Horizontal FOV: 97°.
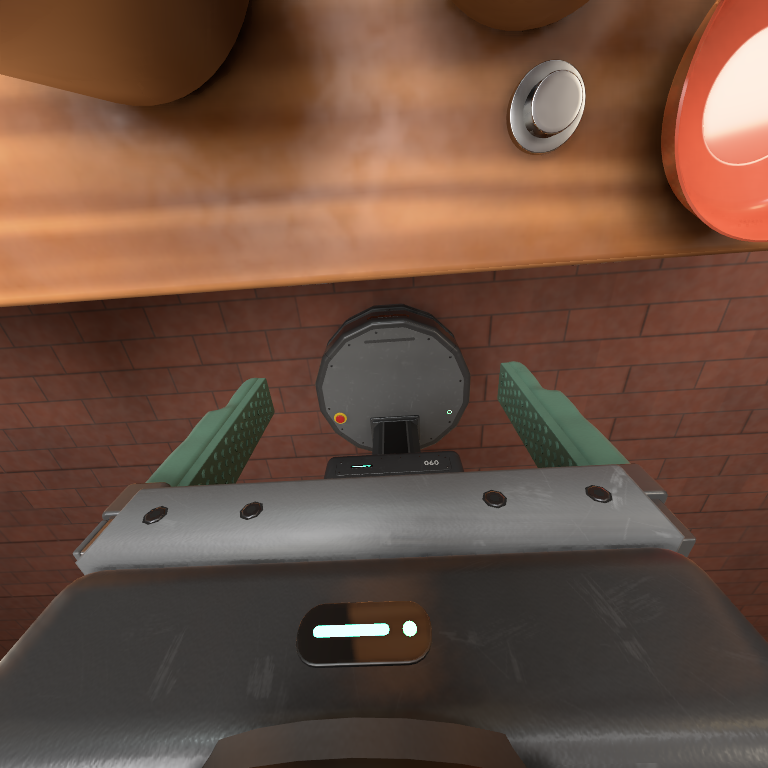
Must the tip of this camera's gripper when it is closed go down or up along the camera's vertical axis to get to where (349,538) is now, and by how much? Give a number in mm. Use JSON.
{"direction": "down", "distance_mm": 27}

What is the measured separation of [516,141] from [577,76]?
0.174 ft

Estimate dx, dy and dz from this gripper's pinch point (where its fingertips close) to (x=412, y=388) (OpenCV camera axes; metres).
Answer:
(0.101, 0.014, 1.015)

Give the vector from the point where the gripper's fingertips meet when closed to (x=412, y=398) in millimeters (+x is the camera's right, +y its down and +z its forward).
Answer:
(102, 50, 1034)

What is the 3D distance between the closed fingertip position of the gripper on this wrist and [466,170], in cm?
22.2

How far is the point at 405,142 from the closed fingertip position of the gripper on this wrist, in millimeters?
222

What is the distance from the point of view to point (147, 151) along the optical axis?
0.272 metres

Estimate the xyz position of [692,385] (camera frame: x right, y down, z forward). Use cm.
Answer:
(133.1, 0.6, 144.8)

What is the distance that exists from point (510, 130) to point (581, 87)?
0.048 metres

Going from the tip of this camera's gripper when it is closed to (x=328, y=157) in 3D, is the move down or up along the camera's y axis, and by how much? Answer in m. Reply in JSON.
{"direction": "up", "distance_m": 0.186}

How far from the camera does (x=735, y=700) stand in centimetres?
3.9

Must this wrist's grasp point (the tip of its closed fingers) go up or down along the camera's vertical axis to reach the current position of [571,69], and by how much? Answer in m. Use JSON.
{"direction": "up", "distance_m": 0.228}

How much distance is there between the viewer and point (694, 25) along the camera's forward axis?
23.6 cm

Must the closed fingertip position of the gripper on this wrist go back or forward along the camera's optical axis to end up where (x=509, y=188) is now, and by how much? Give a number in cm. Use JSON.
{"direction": "forward", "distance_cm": 11.9}

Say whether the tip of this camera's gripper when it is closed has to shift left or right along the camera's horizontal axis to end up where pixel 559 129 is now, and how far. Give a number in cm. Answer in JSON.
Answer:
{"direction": "right", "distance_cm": 12.8}

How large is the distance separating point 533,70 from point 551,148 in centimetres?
5.2

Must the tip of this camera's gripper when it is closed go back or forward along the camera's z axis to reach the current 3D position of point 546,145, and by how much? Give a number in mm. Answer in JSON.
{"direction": "forward", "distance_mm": 98}

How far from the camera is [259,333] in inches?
53.22

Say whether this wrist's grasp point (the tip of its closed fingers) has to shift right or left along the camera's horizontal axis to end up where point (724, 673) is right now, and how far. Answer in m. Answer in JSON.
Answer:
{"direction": "right", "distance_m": 0.042}

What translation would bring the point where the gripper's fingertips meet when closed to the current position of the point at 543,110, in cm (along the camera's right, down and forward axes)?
(11.4, -19.7, 7.5)
